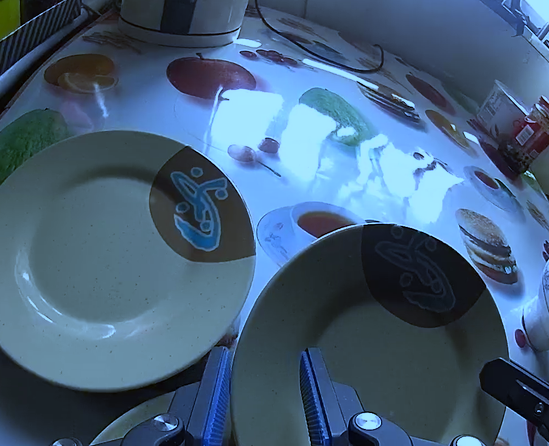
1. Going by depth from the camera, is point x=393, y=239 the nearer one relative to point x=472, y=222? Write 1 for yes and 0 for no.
1
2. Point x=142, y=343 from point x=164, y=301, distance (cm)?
2.4
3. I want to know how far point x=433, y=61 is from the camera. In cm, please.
56.8
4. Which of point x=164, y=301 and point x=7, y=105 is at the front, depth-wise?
point x=164, y=301
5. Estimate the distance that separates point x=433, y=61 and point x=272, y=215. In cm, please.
57.9
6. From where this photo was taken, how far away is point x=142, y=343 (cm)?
13.0
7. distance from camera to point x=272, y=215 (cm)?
21.2
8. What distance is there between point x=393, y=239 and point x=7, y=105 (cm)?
29.8
